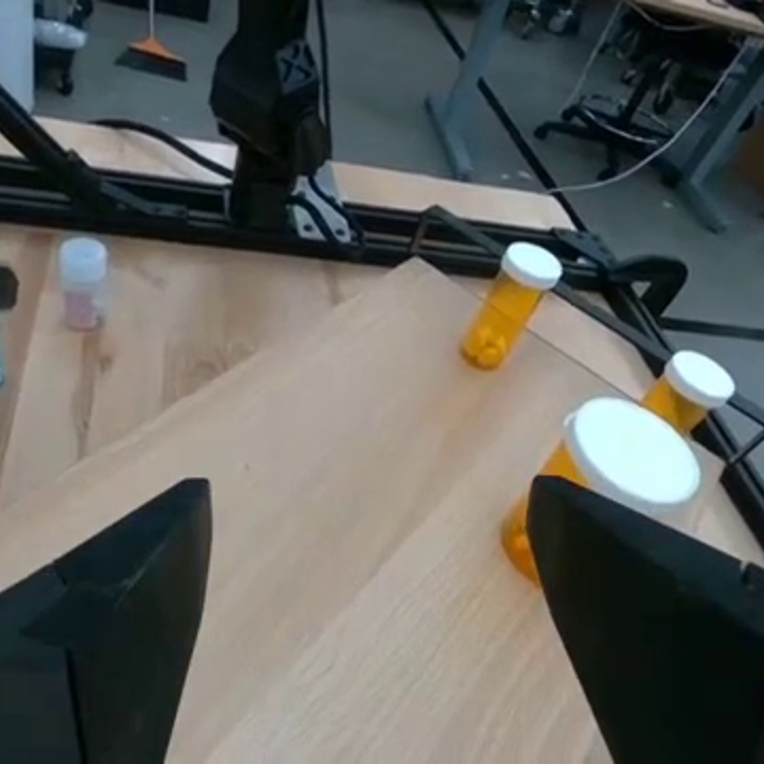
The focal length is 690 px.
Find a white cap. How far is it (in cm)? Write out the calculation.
Pixel: (631, 455)
Edge pixels: (581, 407), (680, 506)
Apparent size = sqrt((680 - 581)**2 + (506 - 407)**2) = 140 px
Physical size ~ 4.4 cm
Depth = focal length * physical size / apparent size = 690 * 4.4 / 140 = 21.7 cm
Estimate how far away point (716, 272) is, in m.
2.617
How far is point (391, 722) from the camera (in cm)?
21.5
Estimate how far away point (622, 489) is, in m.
0.217
